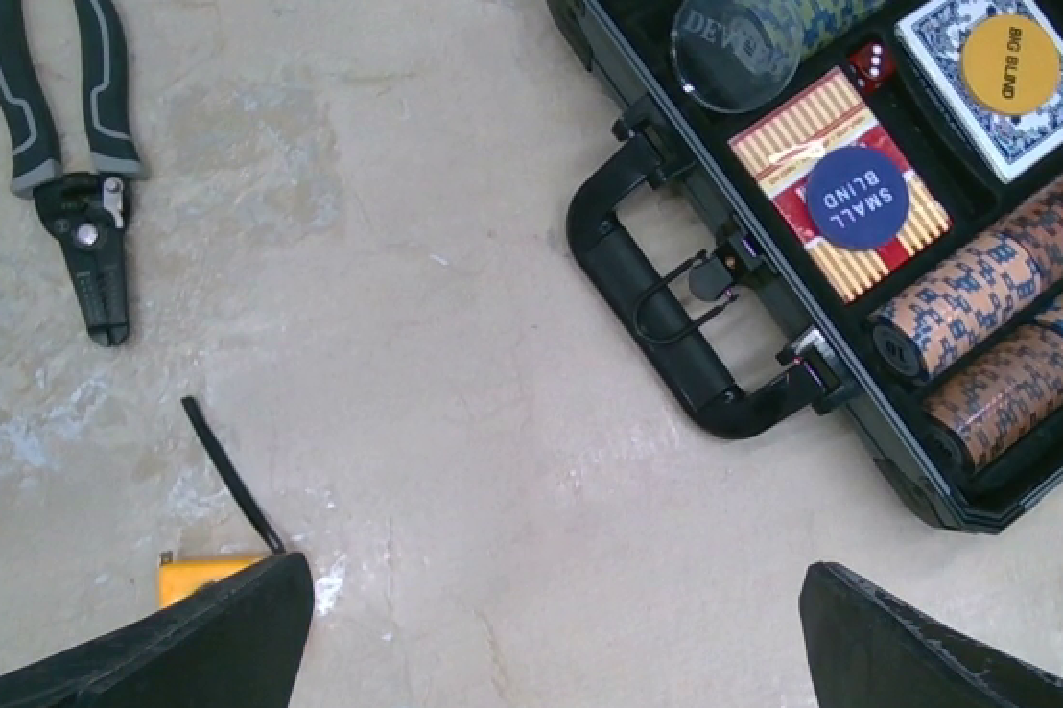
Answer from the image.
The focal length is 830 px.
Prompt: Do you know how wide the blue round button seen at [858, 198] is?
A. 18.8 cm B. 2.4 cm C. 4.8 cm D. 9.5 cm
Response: C. 4.8 cm

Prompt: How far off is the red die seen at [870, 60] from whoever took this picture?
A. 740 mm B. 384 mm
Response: B. 384 mm

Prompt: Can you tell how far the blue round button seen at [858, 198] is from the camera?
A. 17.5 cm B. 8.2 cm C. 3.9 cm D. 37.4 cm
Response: D. 37.4 cm

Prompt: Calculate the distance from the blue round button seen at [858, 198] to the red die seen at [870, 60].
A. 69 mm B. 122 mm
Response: A. 69 mm

